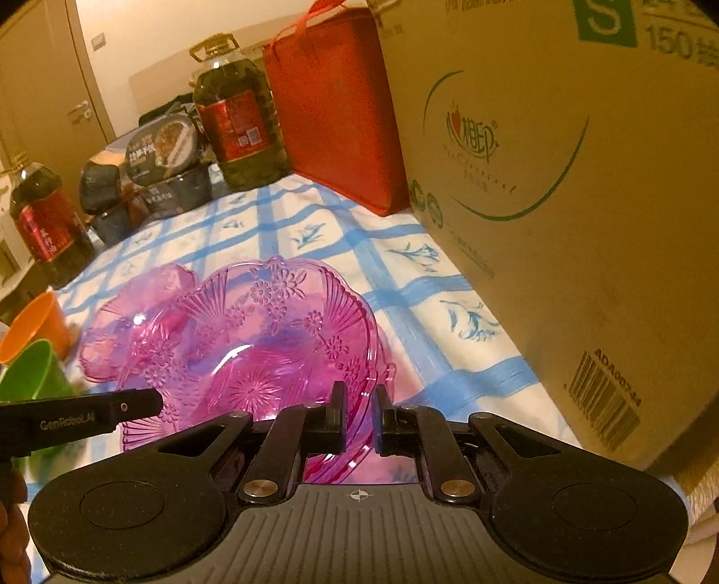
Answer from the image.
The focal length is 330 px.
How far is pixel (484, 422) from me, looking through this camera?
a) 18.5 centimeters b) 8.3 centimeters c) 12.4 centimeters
b) 8.3 centimeters
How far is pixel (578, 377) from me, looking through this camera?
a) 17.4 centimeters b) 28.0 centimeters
a) 17.4 centimeters
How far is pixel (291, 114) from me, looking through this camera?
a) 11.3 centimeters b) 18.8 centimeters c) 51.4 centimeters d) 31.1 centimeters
c) 51.4 centimeters
